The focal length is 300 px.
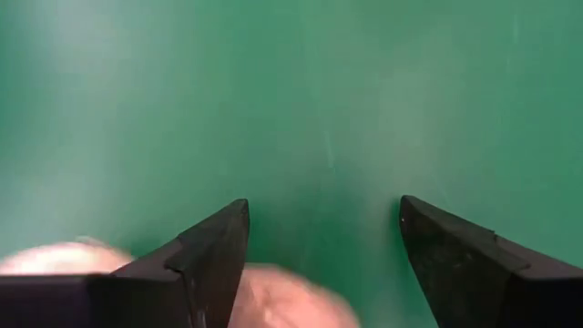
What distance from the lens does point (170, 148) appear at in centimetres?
13.1

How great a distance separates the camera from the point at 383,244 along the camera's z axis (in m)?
0.115

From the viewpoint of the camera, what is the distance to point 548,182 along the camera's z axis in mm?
112

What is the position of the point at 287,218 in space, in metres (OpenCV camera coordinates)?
(-0.002, 0.022, 0.120)

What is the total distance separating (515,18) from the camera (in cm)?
12.5

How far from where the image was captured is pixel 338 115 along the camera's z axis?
12.5cm

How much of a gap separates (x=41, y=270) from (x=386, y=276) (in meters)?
0.140

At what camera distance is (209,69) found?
136 mm

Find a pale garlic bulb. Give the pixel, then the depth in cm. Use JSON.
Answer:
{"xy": [287, 301], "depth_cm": 11.3}

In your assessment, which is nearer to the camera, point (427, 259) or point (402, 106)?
point (427, 259)

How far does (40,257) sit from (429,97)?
0.586 ft

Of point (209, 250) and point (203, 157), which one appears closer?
point (209, 250)

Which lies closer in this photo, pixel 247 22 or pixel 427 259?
pixel 427 259

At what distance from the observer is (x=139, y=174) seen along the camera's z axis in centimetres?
13.1

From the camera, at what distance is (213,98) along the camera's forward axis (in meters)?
0.133

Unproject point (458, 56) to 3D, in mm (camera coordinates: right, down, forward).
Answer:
(71, -45, 124)

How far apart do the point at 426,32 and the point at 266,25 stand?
0.072m

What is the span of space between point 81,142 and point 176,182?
2.06 inches
